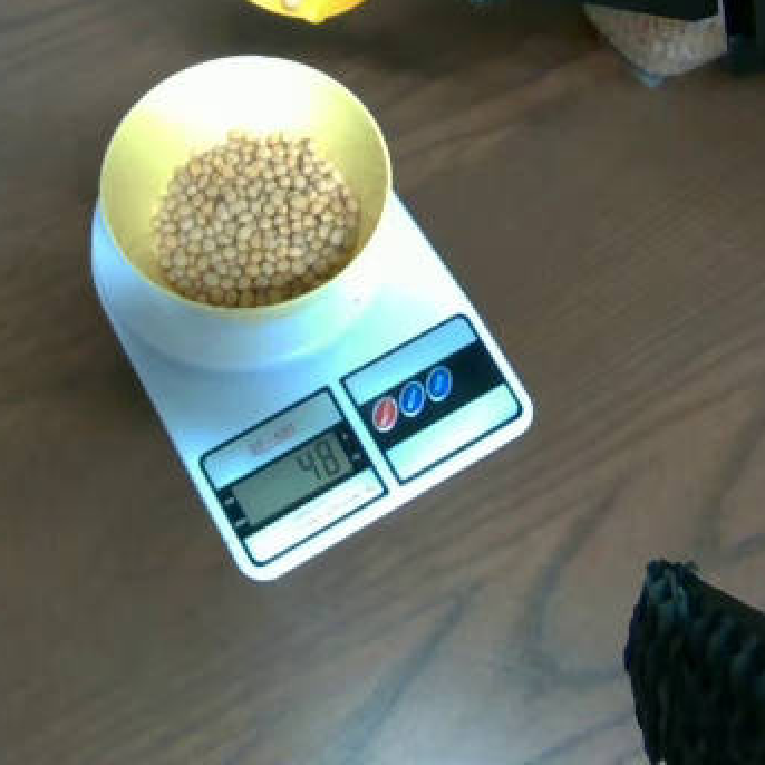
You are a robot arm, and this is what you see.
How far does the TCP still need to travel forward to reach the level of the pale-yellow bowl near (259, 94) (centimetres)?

27.7 cm in the pointing direction.

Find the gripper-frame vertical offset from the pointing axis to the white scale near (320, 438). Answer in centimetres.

Move the gripper 10.2 cm down.

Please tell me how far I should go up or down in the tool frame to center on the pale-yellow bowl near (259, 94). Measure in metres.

You'd move 0.038 m up.

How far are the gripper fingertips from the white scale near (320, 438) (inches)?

Estimated at 9.1 in.

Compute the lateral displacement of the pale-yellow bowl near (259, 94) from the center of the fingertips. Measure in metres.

Close to 0.017 m to the left.

